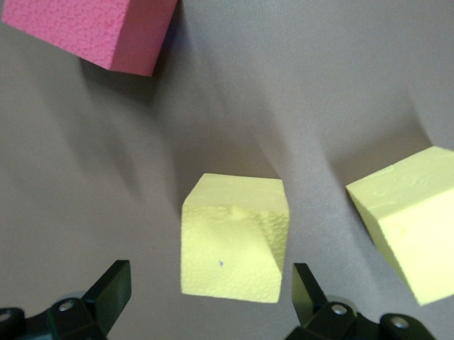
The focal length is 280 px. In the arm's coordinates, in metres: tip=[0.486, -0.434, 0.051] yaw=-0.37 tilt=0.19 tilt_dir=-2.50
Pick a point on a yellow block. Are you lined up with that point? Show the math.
Yellow block: at (235, 248)
Going straight down, the gripper lands at: (212, 276)
Gap right in the picture ≈ 0.015 m
Gap up in the picture ≈ 0.023 m
Picture right, in the arm's axes = (cos(yaw), sin(yaw)) = (cos(-0.37), sin(-0.37)) = (0.932, -0.362)
Picture up, in the arm's axes = (-sin(yaw), cos(yaw)) = (0.362, 0.932)
Move = gap right · picture right + gap up · picture up = 0.015 · (0.932, -0.362) + 0.023 · (0.362, 0.932) = (0.022, 0.016) m
Goal = tip + move = (0.486, -0.434) + (0.022, 0.016) = (0.508, -0.418) m
Distance to move = √(0.022² + 0.016²) = 0.027 m
Lined up (within 0.02 m)? 0.027 ≥ 0.02, so no
